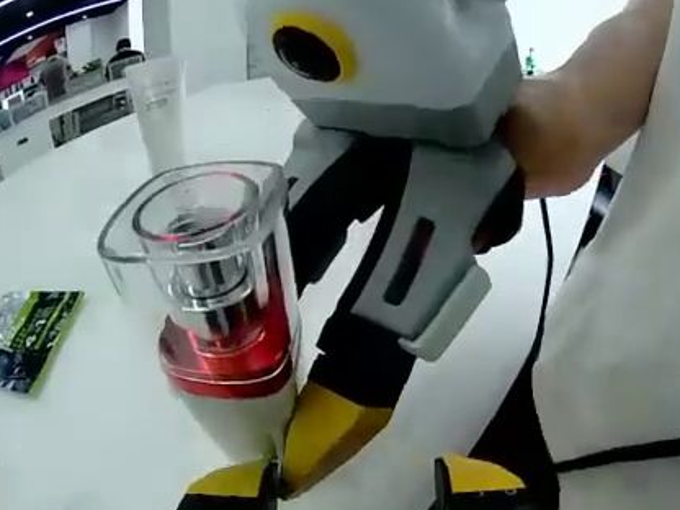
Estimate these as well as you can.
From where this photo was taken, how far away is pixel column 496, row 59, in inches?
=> 3.1 in.
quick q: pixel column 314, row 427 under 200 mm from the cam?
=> Yep.
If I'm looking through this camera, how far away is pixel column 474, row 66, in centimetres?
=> 7.4 cm.
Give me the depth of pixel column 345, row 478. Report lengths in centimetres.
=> 16.1 cm.
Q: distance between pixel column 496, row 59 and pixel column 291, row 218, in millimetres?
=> 92 mm.
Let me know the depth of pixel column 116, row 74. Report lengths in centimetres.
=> 294.4 cm.
